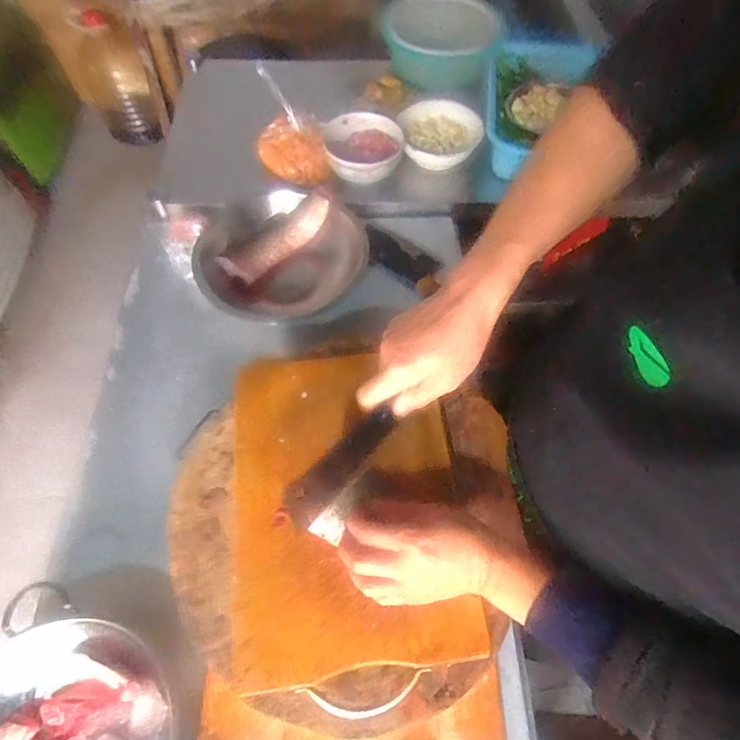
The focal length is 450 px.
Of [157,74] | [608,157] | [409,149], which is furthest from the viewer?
[157,74]

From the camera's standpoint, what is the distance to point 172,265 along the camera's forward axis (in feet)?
2.416

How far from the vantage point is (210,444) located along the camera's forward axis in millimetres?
551

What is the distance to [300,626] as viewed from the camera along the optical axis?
442mm

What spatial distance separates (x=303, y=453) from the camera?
528 mm

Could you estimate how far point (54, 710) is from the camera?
1.556 feet

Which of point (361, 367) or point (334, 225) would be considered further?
point (334, 225)

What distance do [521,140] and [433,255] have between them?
0.903 feet

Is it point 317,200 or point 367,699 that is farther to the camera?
point 317,200

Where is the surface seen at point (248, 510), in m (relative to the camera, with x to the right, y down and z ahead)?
(-0.135, 0.156, 0.495)

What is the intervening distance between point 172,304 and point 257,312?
0.134m

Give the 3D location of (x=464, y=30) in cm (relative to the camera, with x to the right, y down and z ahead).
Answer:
(22.4, -80.5, 105.5)

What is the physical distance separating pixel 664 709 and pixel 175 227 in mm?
868

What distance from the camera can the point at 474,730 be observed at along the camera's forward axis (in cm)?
49.1

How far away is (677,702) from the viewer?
0.293m

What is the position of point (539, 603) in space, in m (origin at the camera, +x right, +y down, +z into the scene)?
(0.147, 0.203, 0.386)

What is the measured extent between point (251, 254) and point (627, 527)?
0.651 metres

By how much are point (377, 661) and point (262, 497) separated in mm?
202

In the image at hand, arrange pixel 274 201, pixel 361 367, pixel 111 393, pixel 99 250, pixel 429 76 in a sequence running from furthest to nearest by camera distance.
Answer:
pixel 99 250 → pixel 429 76 → pixel 274 201 → pixel 111 393 → pixel 361 367

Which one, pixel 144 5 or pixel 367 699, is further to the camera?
pixel 144 5

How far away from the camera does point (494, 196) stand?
0.869 m

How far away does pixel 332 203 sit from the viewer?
30.60 inches

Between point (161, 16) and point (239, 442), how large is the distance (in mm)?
1230
